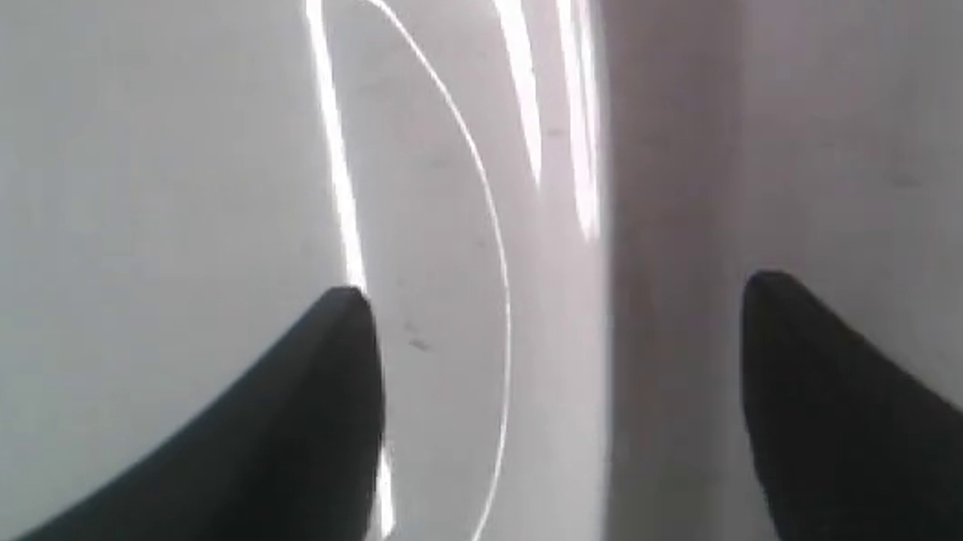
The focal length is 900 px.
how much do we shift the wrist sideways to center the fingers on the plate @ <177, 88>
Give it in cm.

Roughly 7.9 centimeters left for the plate @ <177, 88>.

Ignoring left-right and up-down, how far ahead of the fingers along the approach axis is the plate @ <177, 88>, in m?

Close to 0.094 meters.

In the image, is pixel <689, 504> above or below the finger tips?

Pixel <689, 504> appears below the finger tips in the image.

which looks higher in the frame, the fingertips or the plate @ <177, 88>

The plate @ <177, 88> is higher in the frame.

